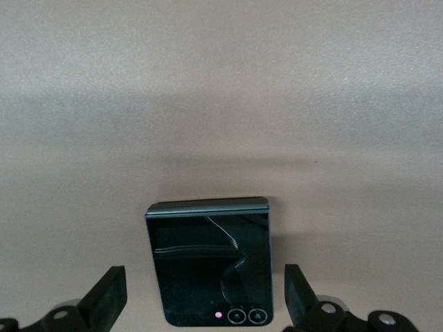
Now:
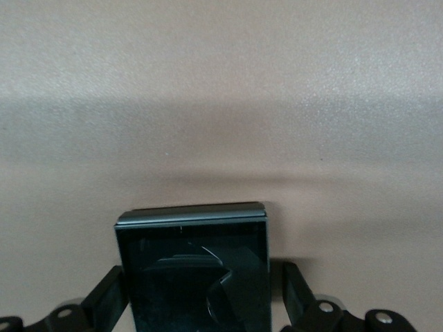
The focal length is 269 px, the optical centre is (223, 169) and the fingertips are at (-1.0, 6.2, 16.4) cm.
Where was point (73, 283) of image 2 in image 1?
[108, 261]
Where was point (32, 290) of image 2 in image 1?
[73, 265]
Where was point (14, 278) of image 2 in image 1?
[59, 254]
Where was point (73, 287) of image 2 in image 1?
[107, 264]
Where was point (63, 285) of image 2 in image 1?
[99, 261]
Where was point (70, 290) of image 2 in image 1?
[105, 265]
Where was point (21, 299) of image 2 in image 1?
[65, 272]
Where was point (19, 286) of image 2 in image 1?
[63, 261]
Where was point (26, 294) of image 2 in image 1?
[69, 269]
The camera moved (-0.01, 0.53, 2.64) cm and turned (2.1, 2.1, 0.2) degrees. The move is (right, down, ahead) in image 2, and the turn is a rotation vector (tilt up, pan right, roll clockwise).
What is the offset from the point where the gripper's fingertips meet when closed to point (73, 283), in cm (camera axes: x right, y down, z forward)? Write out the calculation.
In image 1: (108, 261)
Lens distortion: small
Without the rotation = (108, 261) rotated by (-2.1, -2.1, -0.2) degrees = (95, 274)
Shift in x = 95 - 73 = 22 px
Pixels from centre = 95 - 223 = -128 px
Depth = (focal length × move right - pixels from centre × move ahead) / shift = (269 × (-0.01) - (-128) × 2.64) / 22 = (-2.69 - (-337.92)) / 22 = 335.23 / 22 = 15.2 cm
Right of the camera ≈ -8.6 cm
Down from the camera ≈ 6.6 cm
Offset = (right, down, depth) - fingertips = (-8.6, 6.6, 15.2) - (-1.0, 6.2, 16.4) = (-7.6, 0.4, -1.2) cm
Between the fingers? no
